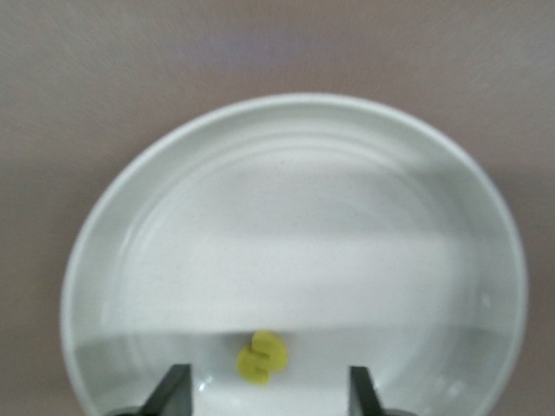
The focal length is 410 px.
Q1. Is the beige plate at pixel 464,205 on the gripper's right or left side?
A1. Right

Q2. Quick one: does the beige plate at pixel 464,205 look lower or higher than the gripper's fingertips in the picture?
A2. Higher

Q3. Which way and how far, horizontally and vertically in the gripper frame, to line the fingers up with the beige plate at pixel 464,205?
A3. 8.3 centimeters to the right, then 7.2 centimeters up

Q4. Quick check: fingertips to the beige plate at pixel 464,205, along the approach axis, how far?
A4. 2.0 centimeters

